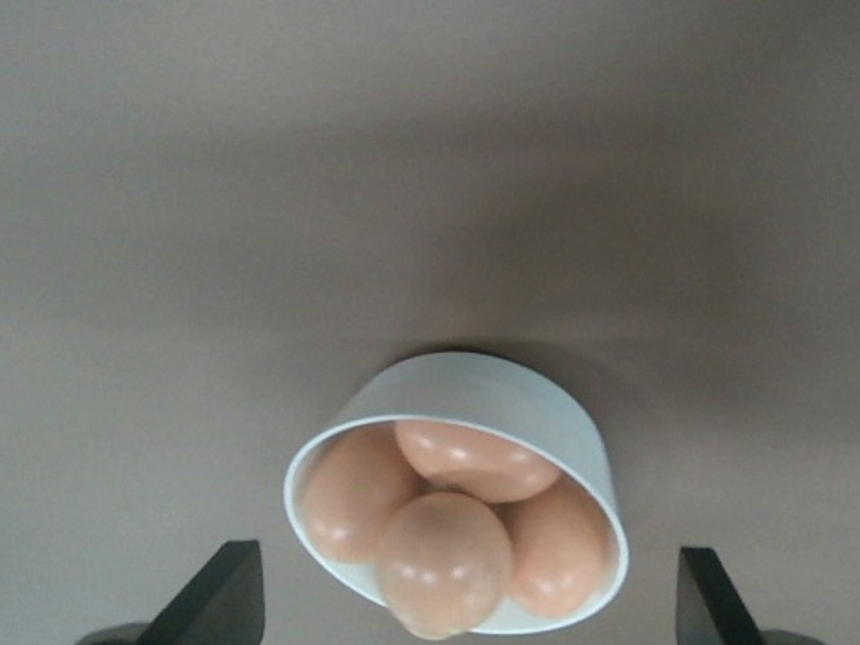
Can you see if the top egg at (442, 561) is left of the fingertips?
yes

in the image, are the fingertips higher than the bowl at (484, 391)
no

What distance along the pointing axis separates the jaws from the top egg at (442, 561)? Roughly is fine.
~0.04 metres

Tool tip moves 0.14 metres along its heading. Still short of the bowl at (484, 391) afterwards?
no

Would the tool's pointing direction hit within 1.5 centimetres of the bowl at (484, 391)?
no

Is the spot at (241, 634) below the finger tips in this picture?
yes

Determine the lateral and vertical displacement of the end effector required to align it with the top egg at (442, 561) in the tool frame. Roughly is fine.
left: 0.01 metres / down: 0.02 metres

